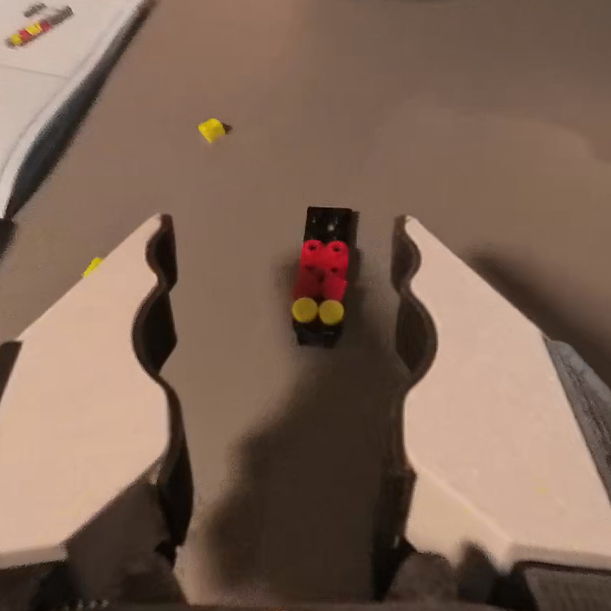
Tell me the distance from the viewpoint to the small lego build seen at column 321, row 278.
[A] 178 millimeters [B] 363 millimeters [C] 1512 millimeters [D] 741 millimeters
A
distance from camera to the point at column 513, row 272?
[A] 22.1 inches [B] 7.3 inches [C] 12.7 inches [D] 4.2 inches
B
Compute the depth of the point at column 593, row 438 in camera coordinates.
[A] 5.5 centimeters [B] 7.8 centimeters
B
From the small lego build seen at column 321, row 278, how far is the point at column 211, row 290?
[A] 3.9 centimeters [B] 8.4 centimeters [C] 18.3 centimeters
A
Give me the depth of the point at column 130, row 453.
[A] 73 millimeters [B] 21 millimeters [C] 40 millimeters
A
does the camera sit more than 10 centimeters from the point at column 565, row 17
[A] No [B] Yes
B
